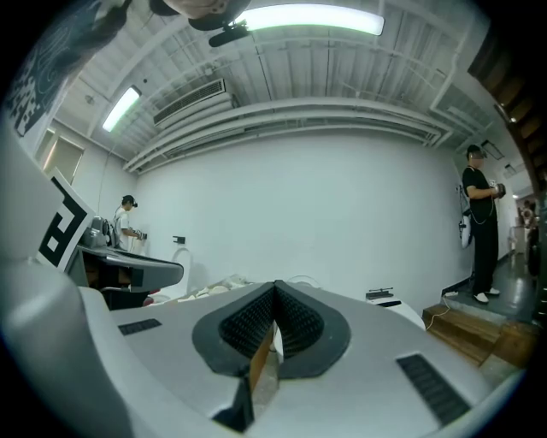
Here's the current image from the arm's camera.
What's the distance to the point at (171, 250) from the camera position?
About 5.3 feet.

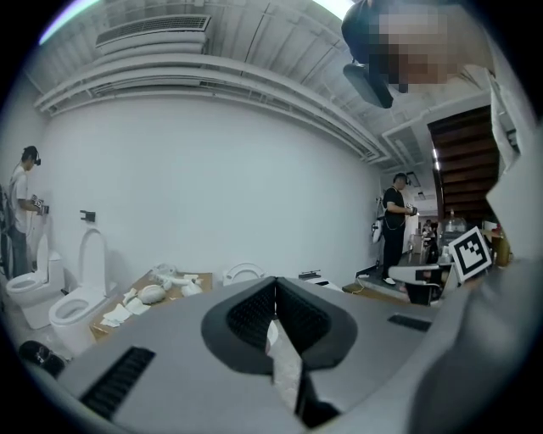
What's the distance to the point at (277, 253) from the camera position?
About 4.4 feet.

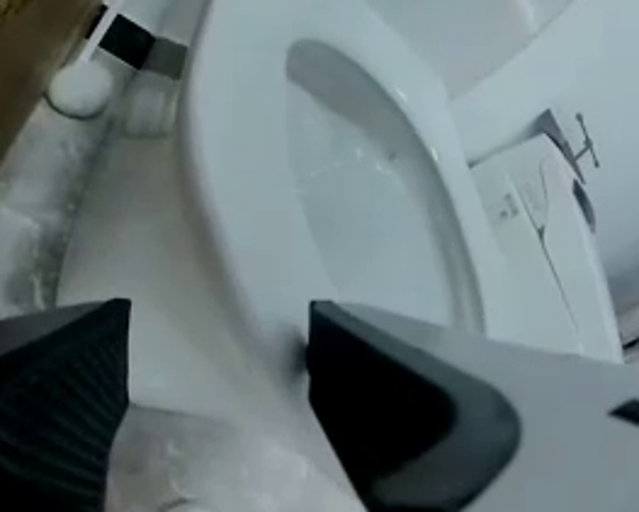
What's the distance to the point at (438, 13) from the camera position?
About 1.2 feet.

